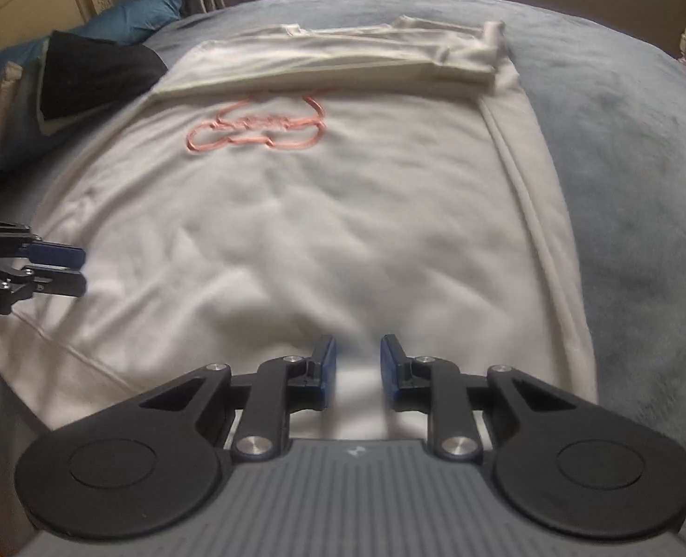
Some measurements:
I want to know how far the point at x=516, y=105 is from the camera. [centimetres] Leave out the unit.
25.8
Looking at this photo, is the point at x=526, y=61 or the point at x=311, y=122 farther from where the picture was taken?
point at x=526, y=61
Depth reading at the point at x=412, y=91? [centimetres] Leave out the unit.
29.5
